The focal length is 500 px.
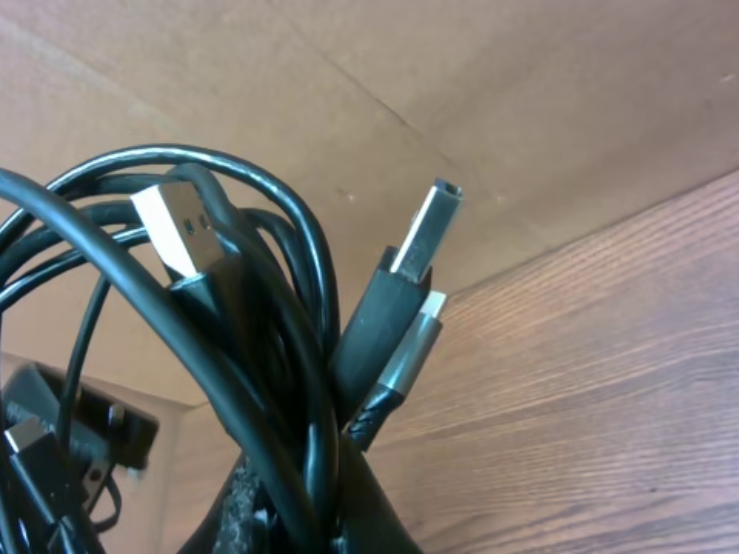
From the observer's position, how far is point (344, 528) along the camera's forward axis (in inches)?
2.38

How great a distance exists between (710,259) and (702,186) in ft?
0.242

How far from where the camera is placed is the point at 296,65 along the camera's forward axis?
0.372 metres

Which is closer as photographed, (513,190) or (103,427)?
(103,427)

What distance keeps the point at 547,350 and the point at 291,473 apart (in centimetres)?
50.6

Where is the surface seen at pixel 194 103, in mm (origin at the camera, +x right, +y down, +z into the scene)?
(-144, -142, 397)

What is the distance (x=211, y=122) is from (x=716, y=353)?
0.458 m

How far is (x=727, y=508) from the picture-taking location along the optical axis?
1.282 ft

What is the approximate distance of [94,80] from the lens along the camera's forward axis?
0.373 metres

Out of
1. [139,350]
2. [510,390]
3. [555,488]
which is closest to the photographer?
[555,488]

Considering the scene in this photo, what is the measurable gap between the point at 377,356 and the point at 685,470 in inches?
17.16

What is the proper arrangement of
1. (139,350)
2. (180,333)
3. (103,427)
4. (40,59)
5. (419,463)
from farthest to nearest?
(139,350), (419,463), (40,59), (103,427), (180,333)

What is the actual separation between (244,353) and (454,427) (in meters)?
0.537

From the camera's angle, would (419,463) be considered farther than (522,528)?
Yes

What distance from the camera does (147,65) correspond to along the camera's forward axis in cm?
36.5

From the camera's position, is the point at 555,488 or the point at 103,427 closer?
the point at 103,427

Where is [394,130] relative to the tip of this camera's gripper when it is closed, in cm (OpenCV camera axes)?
(3.0, -16.0, 33.5)

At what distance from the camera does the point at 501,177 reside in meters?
0.480

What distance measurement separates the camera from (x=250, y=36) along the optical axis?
0.349 metres

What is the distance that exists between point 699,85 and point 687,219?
13.3cm

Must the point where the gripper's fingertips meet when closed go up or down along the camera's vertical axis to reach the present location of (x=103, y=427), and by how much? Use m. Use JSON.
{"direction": "down", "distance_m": 0.033}

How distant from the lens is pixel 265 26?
345 millimetres

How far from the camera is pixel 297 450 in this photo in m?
0.080

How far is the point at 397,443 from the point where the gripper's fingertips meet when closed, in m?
0.560

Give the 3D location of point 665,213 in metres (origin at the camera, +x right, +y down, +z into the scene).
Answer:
(0.281, -0.061, 0.504)

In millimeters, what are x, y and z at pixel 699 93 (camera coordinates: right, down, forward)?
(253, -142, 408)

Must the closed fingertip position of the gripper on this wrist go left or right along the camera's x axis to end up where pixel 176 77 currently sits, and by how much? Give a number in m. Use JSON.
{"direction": "left", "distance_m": 0.141}
